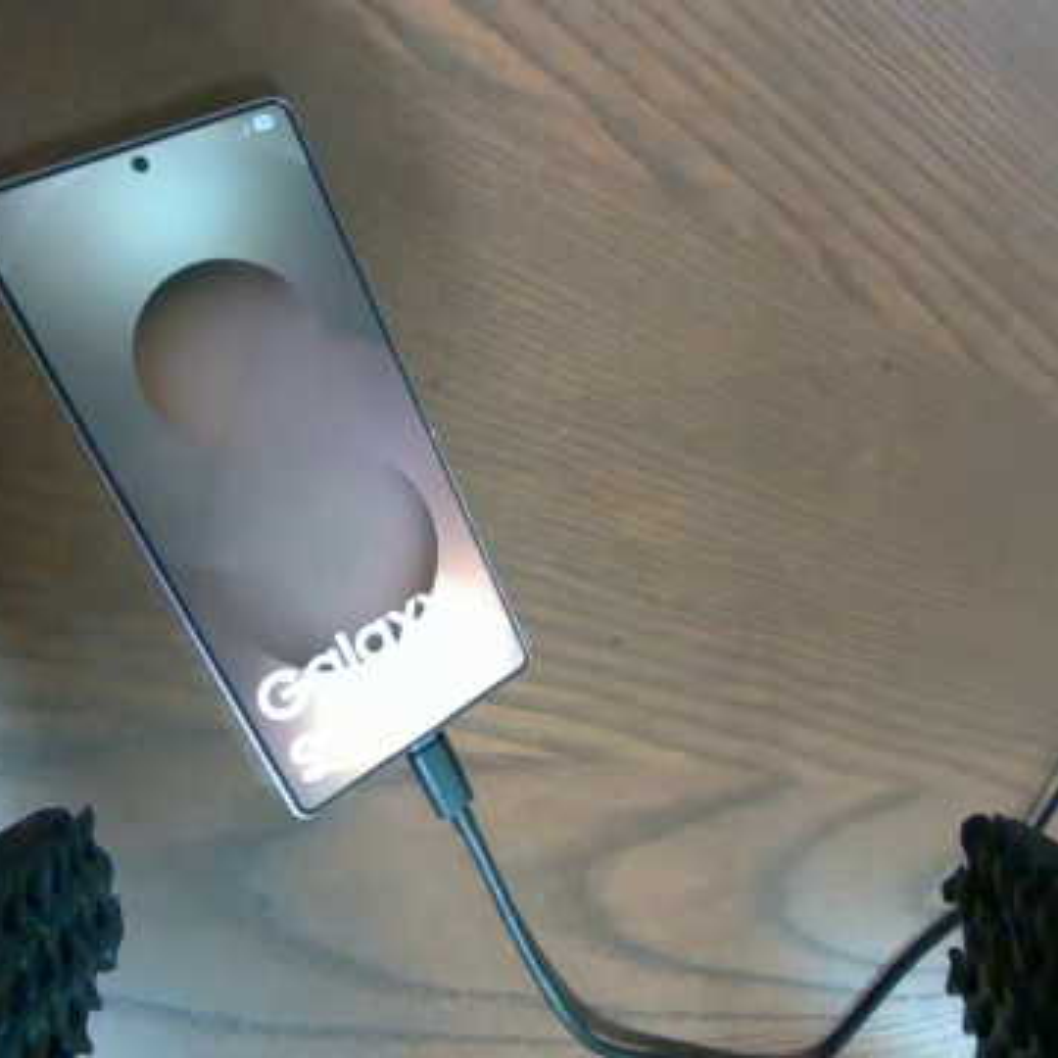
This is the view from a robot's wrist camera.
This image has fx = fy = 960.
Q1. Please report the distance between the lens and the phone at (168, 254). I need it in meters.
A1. It's about 0.216 m away.

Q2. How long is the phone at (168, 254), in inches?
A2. My estimate is 6.3 in.

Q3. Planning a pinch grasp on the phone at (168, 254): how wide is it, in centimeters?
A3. 7.6 cm, roughly.

